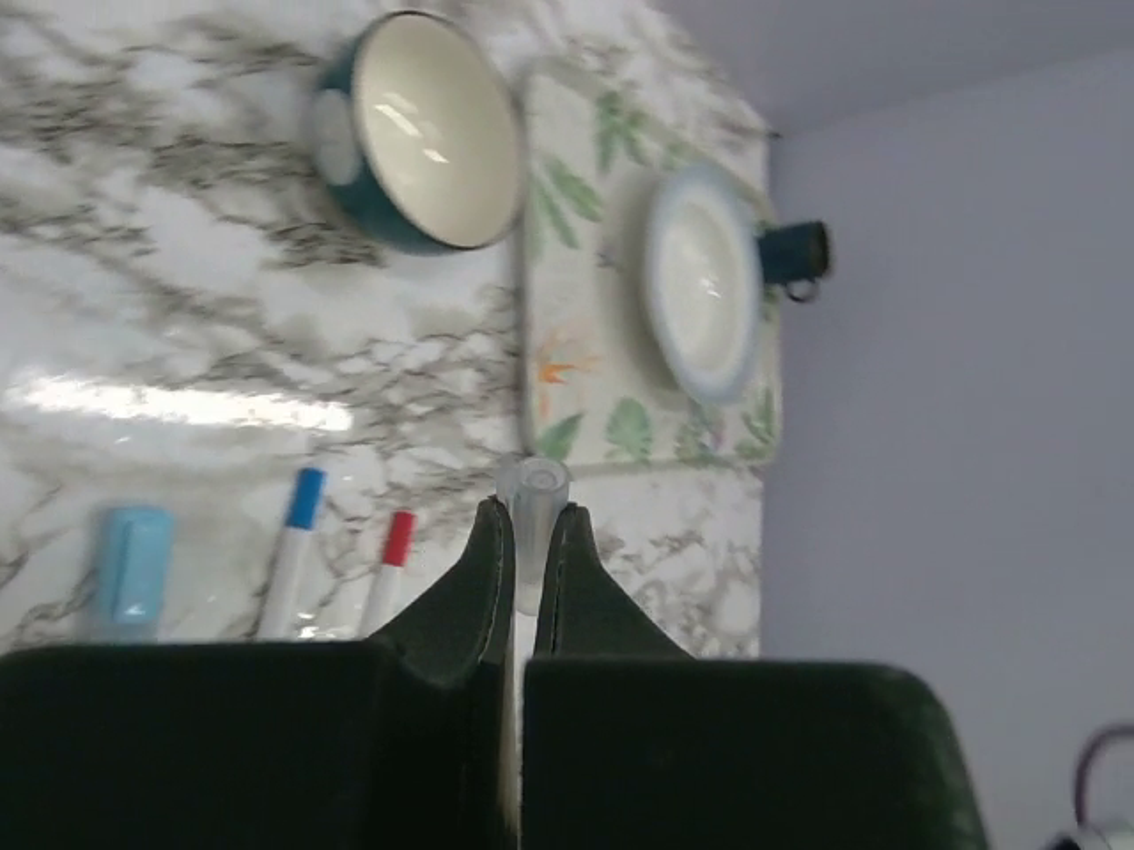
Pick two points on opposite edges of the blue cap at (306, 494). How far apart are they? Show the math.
Physical size ≈ 3.1 cm
Edge pixels: (298, 529), (313, 467)
Size in the image = sqrt((313 - 298)^2 + (529 - 467)^2) = 64 px
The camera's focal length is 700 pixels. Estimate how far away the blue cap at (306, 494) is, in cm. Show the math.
Distance = focal length * physical size / size in the image = 700 * 3.1 / 64 = 33.9 cm
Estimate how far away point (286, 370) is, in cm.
34.0
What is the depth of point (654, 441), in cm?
61.1
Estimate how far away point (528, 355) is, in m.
0.473
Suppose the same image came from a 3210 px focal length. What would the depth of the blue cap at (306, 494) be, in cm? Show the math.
Distance = focal length * physical size / size in the image = 3210 * 3.1 / 64 = 155.5 cm
